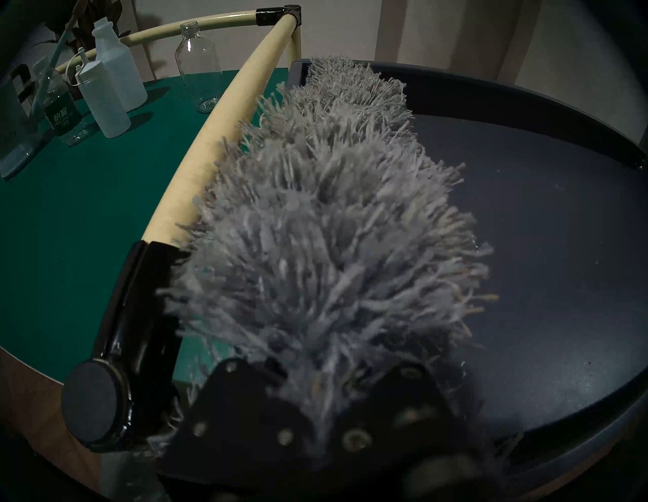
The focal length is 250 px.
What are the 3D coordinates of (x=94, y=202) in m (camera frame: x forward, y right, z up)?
(0.275, -0.294, 0.062)

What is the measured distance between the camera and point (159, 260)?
3.78 inches

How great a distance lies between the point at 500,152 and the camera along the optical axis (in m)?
0.26

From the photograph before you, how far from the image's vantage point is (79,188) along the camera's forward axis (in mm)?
289

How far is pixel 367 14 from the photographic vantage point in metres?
0.94

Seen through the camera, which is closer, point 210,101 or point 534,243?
point 534,243

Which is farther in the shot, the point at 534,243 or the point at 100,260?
the point at 100,260

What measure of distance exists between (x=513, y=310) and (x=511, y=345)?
0.03m

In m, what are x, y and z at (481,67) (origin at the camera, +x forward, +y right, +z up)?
(1.232, 0.967, 1.098)

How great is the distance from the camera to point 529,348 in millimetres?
154

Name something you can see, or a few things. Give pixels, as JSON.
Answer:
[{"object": "duster", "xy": [333, 216]}]

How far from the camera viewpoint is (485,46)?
1.13m

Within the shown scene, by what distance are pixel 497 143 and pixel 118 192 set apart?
18.72 inches

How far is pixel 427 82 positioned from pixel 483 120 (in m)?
0.10

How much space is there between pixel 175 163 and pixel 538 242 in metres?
0.42

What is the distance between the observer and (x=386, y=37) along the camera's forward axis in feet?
3.83

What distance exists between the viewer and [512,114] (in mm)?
270

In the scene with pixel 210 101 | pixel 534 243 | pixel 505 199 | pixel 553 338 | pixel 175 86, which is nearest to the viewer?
pixel 553 338
